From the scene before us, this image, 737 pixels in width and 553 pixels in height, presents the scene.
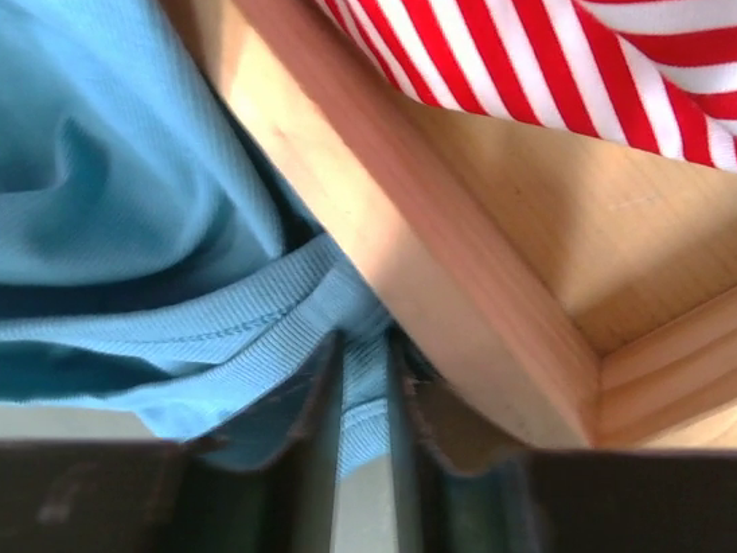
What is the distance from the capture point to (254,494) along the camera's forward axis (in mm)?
45

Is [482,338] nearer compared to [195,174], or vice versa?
[482,338]

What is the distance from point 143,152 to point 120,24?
0.188 ft

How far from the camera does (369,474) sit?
0.192m

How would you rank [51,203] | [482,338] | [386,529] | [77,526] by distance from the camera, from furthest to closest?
[386,529] > [51,203] > [482,338] > [77,526]

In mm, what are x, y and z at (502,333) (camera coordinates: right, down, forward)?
(26, 11, 102)

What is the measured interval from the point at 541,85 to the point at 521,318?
4.7 centimetres

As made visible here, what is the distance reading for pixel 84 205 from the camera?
162 mm

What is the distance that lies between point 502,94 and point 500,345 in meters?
0.050

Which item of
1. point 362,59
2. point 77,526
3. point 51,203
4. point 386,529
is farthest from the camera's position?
point 386,529

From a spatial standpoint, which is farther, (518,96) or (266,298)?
(266,298)

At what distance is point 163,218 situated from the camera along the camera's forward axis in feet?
0.519

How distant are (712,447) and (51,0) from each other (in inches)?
5.67

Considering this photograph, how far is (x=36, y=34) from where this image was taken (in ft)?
0.447

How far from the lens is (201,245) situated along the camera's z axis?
158 millimetres

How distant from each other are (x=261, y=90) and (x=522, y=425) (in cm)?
8.4

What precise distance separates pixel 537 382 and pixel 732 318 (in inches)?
1.81

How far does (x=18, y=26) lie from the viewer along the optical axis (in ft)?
0.450

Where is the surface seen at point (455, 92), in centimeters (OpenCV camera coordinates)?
(1.8, -3.9, 10.9)

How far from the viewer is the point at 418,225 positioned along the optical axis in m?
0.104

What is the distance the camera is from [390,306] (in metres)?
0.108

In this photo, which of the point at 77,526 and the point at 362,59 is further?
the point at 362,59

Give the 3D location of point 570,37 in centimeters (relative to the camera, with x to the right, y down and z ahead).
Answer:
(3.7, -4.3, 9.4)
